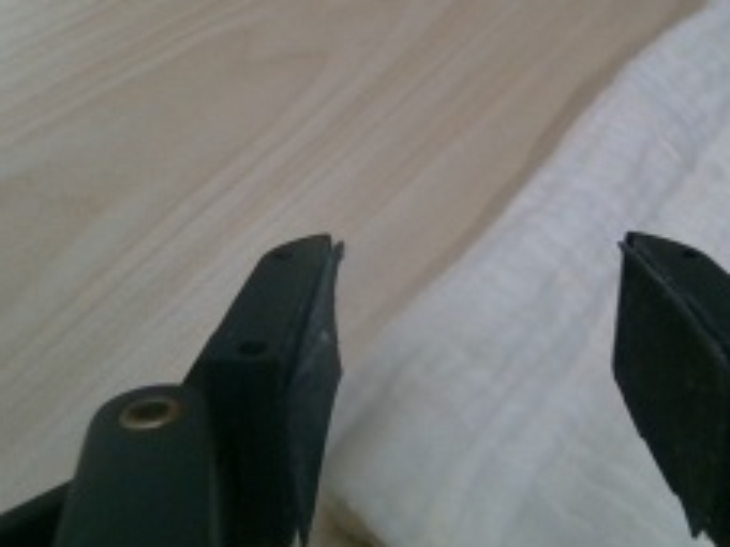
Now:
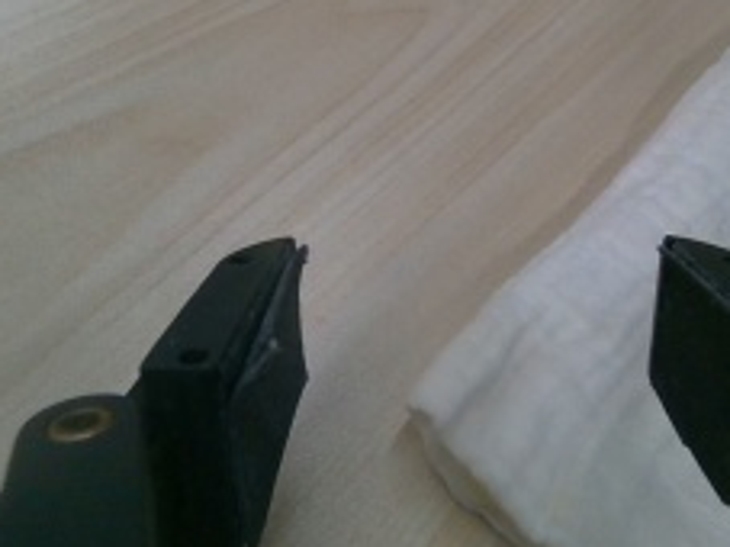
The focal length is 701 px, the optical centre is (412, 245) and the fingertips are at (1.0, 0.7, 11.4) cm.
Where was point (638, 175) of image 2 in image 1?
[527, 203]
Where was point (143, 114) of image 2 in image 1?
[43, 176]
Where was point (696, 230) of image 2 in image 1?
[577, 254]
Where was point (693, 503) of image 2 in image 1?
[572, 519]
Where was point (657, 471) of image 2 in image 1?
[537, 489]
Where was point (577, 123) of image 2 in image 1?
[474, 155]
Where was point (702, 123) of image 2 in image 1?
[589, 149]
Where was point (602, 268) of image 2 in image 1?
[483, 300]
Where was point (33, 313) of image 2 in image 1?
out of view
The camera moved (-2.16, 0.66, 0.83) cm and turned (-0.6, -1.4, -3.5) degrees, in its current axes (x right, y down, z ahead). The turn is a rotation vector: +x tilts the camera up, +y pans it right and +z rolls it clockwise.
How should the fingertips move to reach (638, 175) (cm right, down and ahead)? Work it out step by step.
Match in image 1: (527, 203)
Lens distortion: small
Without the rotation = (527, 203) rotated by (0.6, 1.4, 3.5) degrees = (547, 203)
Shift in x = 547 − 638 = -91 px
Pixels from centre = 547 − 412 = 135 px
Depth = (focal length × move right − pixels from centre × move ahead) / shift = (701 × (-2.16) − 135 × 0.83) / (-91) = (-1514.16 − 112.05) / (-91) = -1626.21 / (-91) = 17.9 cm
Right of the camera = (x − centre x) × depth / focal length = (638 − 412) × 17.9 / 701 = 5.8 cm
Down from the camera = (y − centre y) × depth / focal length = (175 − 245) × 17.9 / 701 = -1.8 cm
Offset = (right, down, depth) − fingertips = (5.8, -1.8, 17.9) − (1.0, 0.7, 11.4) = (4.8, -2.5, 6.5) cm
Would closing now pinch that exact spot? no
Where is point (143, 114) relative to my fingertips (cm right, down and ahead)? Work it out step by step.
Match in image 1: (43, 176)
Lens distortion: small
Without the rotation = (43, 176) rotated by (0.6, 1.4, 3.5) degrees = (69, 148)
Shift in x = 69 − 143 = -74 px
Pixels from centre = 69 − 412 = -343 px
Depth = (focal length × move right − pixels from centre × move ahead) / shift = (701 × (-2.16) − (-343) × 0.83) / (-74) = (-1514.16 − (-284.69)) / (-74) = -1229.47 / (-74) = 16.6 cm
Right of the camera = (x − centre x) × depth / focal length = (143 − 412) × 16.6 / 701 = -6.4 cm
Down from the camera = (y − centre y) × depth / focal length = (114 − 245) × 16.6 / 701 = -3.1 cm
Offset = (right, down, depth) − fingertips = (-6.4, -3.1, 16.6) − (1.0, 0.7, 11.4) = (-7.4, -3.8, 5.2) cm
Would closing now pinch that exact spot? no
